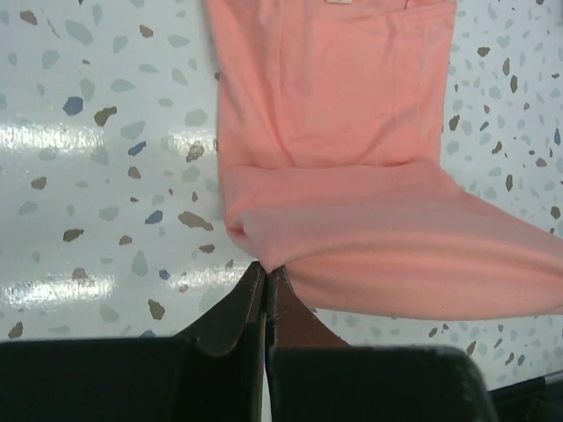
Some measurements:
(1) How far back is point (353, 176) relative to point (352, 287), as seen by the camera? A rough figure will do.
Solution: 157 mm
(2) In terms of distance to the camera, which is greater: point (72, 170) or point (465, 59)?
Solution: point (465, 59)
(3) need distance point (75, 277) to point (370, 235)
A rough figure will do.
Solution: 236 mm
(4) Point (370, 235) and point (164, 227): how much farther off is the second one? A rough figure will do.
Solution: 125 mm
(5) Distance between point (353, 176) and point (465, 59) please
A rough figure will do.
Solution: 211 mm
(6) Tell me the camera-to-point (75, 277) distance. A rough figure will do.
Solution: 268 mm
